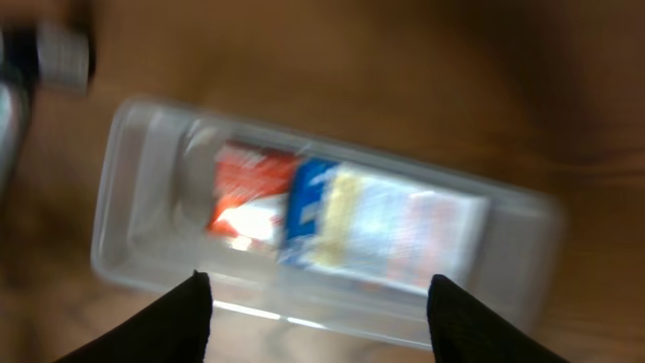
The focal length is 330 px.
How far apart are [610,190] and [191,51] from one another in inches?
17.33

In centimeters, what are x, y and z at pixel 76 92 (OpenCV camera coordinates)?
(-23.4, -8.5, 31.2)

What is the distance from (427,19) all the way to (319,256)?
0.810 ft

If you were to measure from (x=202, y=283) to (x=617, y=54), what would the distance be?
1.379 ft

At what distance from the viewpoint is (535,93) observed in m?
0.319

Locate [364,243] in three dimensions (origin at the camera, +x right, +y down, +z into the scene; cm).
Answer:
(4.3, 6.0, 31.2)

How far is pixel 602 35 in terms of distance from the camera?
1.025 feet

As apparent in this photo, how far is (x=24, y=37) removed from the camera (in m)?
0.244

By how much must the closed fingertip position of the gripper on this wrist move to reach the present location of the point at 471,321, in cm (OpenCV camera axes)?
(3.3, -0.5, -2.5)

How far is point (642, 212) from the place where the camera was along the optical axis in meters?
0.336

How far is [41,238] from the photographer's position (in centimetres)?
32.9

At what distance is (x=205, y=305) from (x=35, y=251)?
355mm

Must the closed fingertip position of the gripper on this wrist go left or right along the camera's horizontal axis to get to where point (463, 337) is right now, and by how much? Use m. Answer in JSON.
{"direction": "right", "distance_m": 0.033}

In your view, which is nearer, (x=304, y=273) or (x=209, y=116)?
(x=209, y=116)

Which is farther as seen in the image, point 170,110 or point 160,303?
point 170,110

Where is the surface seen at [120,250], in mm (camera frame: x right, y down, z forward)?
(-203, 72, 332)

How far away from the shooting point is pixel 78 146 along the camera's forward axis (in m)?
0.318

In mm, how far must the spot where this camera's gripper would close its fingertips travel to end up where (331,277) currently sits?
254

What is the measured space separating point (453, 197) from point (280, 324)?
8.68 inches

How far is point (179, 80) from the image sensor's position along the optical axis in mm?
312

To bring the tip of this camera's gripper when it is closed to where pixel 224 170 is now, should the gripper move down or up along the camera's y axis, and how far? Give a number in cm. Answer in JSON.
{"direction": "up", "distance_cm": 4.3}

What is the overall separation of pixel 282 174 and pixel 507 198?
0.754ft

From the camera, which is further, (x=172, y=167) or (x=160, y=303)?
(x=172, y=167)

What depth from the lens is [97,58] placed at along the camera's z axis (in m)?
0.308

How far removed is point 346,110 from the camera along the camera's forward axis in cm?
31.8
